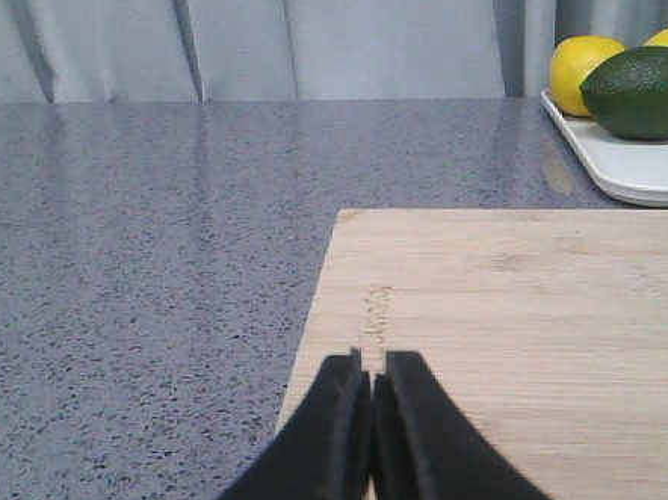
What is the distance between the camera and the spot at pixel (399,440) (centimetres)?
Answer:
Maybe 9.9 centimetres.
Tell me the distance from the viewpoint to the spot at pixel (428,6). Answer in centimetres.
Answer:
63.3 centimetres.
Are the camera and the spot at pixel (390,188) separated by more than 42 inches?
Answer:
No
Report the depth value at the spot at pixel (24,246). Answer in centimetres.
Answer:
I'd say 39.6 centimetres.
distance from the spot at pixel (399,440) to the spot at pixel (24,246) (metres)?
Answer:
The distance is about 0.343 metres.
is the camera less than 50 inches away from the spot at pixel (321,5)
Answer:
Yes
